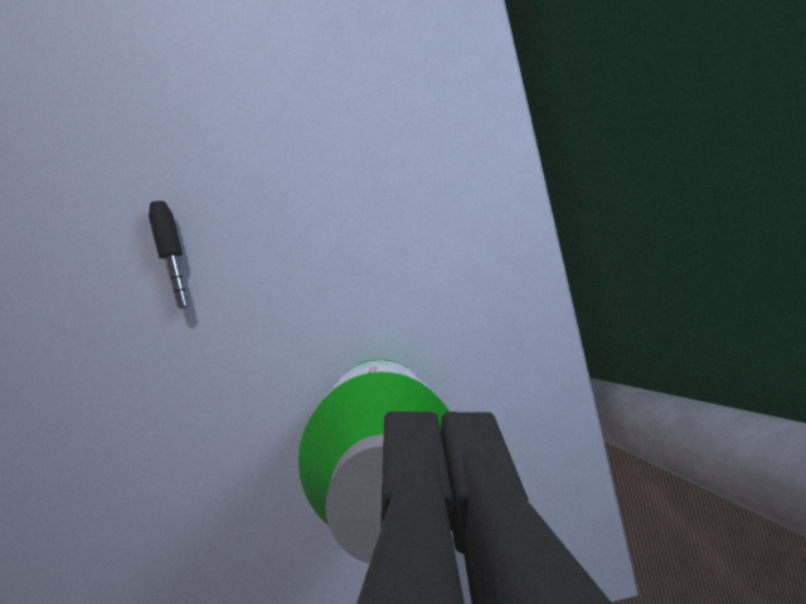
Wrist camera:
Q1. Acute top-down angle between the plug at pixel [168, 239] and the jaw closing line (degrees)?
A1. 74

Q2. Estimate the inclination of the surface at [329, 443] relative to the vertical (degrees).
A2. 30

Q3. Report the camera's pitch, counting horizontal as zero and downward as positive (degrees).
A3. 85

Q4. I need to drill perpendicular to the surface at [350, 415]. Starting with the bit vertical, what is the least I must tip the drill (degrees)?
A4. 60

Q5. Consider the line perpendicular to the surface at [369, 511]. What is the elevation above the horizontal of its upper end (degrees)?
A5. 90

